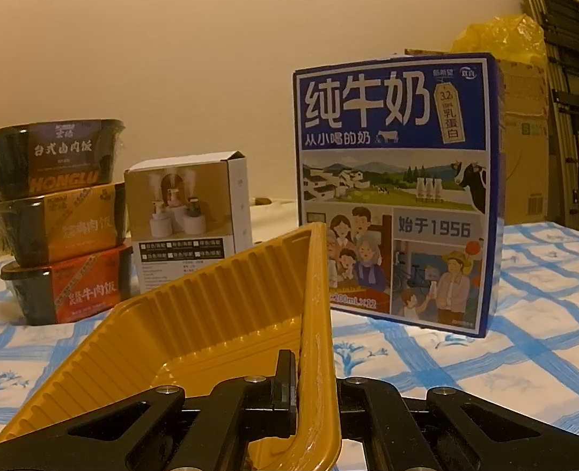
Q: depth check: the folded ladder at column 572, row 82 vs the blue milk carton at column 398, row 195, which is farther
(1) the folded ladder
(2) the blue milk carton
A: (1) the folded ladder
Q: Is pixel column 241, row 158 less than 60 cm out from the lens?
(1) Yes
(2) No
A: (1) Yes
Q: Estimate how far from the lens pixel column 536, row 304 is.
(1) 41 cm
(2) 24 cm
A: (1) 41 cm
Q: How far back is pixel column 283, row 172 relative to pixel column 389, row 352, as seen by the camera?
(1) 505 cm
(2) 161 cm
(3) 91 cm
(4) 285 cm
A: (3) 91 cm
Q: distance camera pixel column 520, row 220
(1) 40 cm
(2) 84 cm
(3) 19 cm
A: (2) 84 cm
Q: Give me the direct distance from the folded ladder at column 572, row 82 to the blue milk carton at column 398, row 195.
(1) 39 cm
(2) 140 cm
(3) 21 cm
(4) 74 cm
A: (2) 140 cm
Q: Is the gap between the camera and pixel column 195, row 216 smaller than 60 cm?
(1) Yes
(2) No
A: (1) Yes
